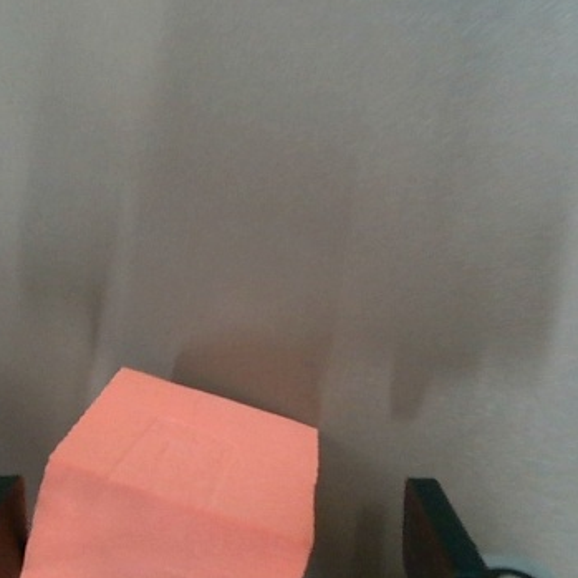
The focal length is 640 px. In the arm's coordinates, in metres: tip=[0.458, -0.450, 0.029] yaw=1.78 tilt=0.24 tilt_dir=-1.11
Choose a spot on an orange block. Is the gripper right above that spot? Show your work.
Orange block: at (171, 539)
Spot straight below the gripper: (214, 514)
Gap right in the image ≈ 0.000 m
Gap up in the image ≈ 0.012 m (measured in the arm's xy plane; from this camera angle, the point appears below the landing spot)
Image right, in the arm's axes = (cos(yaw), sin(yaw)) = (cos(1.78), sin(1.78)) = (-0.208, 0.978)
Image up, in the arm's axes = (-sin(yaw), cos(yaw)) = (-0.978, -0.208)
Move = gap right × image right + gap up × image up = 0.000 × (-0.208, 0.978) + 0.012 × (-0.978, -0.208) = (-0.012, -0.002) m
Goal = tip + move = (0.458, -0.450) + (-0.012, -0.002) = (0.446, -0.452) m
Length of the move = √((-0.012)² + (-0.002)²) = 0.012 m
Lined up (within 0.02 m)? 0.012 < 0.02, so yes
